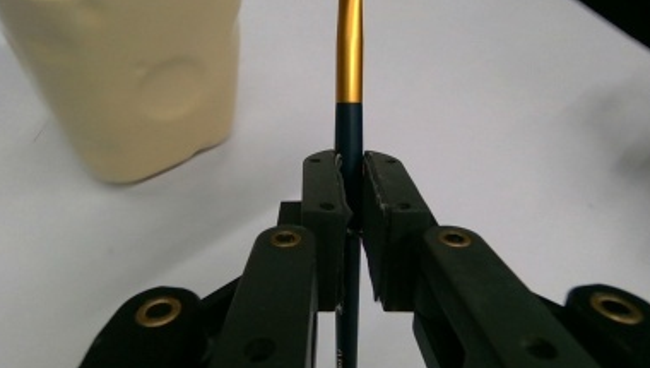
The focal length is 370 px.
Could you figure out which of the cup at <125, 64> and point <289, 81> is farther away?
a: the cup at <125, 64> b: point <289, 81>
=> b
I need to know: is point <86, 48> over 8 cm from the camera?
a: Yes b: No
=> a
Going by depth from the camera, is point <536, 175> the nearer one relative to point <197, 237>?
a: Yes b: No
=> b
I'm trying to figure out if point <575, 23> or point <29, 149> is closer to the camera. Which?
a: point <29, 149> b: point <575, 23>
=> a
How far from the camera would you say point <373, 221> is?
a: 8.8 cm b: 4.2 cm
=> a
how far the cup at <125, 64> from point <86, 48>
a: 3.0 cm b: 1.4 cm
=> b
